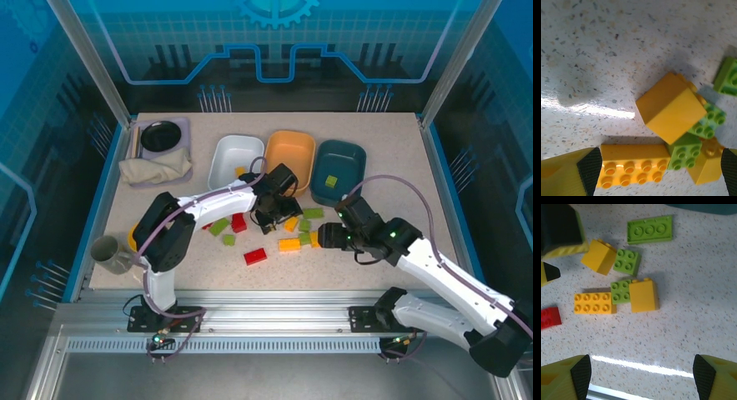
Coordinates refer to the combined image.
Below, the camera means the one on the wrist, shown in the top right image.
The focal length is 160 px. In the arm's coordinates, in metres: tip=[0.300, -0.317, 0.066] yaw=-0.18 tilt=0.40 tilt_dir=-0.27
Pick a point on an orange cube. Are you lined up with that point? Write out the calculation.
Orange cube: pixel (669, 107)
Where the gripper would land: (649, 133)
Offset right in the image ~ 0.015 m
Offset up in the image ~ 0.018 m
Image right, in the arm's axes = (cos(yaw), sin(yaw)) = (cos(-0.18), sin(-0.18)) = (0.984, -0.179)
Image up, in the arm's axes = (-sin(yaw), cos(yaw)) = (0.179, 0.984)
Move = offset right * image right + offset up * image up = 0.015 * (0.984, -0.179) + 0.018 * (0.179, 0.984) = (0.018, 0.015) m
Target = tip + move = (0.300, -0.317) + (0.018, 0.015) = (0.318, -0.302) m
Length of the move = sqrt(0.018**2 + 0.015**2) = 0.023 m
Lined up (within 0.02 m)? 0.023 >= 0.02, so no
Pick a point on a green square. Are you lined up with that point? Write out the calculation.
Green square: pixel (685, 150)
Where the gripper would land: (649, 133)
Offset right in the image ~ 0.039 m
Offset up in the image ~ -0.044 m
Image right, in the arm's axes = (cos(yaw), sin(yaw)) = (cos(-0.18), sin(-0.18)) = (0.984, -0.179)
Image up, in the arm's axes = (-sin(yaw), cos(yaw)) = (0.179, 0.984)
Move = offset right * image right + offset up * image up = 0.039 * (0.984, -0.179) + (-0.044) * (0.179, 0.984) = (0.030, -0.050) m
Target = tip + move = (0.300, -0.317) + (0.030, -0.050) = (0.330, -0.367) m
Length of the move = sqrt(0.030**2 + (-0.050)**2) = 0.058 m
Lined up (within 0.02 m)? 0.058 >= 0.02, so no
